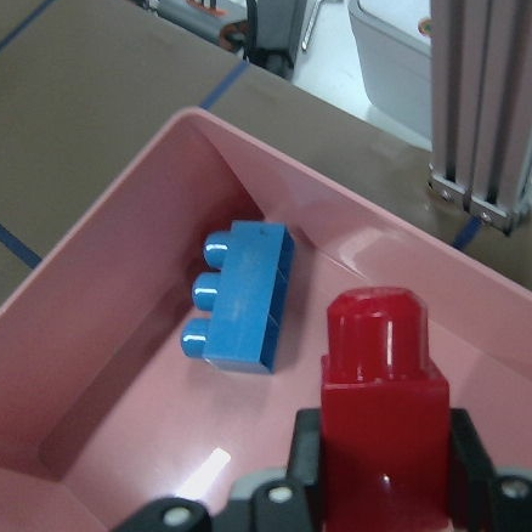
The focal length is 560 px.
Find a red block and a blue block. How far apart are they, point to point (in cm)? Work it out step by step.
Red block: at (385, 424), depth ≈ 12.9 cm
Blue block: at (238, 301), depth ≈ 36.0 cm
Offset in the image plane ≈ 7.7 cm
Depth offset = 36.0 - 12.9 = 23.1 cm
Straight-line distance = sqrt(offset in the image plane^2 + depth offset^2) = sqrt(7.7^2 + 23.1^2) = 24.3 cm
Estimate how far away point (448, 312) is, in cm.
33.9
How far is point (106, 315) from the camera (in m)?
0.364
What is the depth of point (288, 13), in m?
0.579
